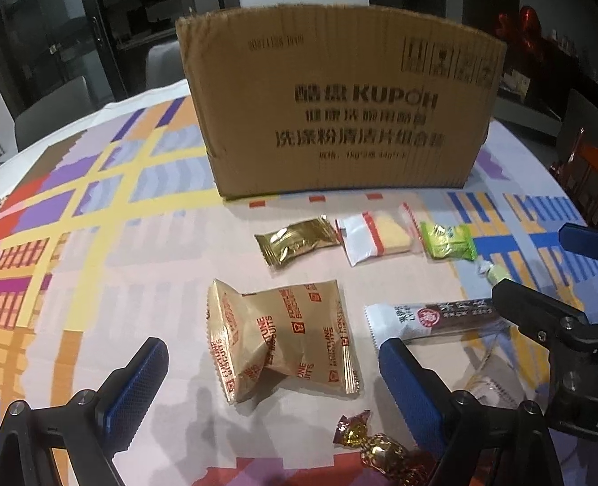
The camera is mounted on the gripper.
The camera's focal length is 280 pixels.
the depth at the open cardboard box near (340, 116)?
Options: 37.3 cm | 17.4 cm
17.4 cm
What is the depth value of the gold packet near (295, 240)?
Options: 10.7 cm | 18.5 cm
18.5 cm
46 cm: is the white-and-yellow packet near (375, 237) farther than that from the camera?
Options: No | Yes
No
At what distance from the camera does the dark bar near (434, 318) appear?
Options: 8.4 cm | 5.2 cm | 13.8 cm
13.8 cm
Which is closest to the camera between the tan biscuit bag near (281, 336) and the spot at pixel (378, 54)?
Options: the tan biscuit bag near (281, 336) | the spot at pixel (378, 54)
the tan biscuit bag near (281, 336)
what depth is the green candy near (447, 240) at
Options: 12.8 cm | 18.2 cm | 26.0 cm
18.2 cm
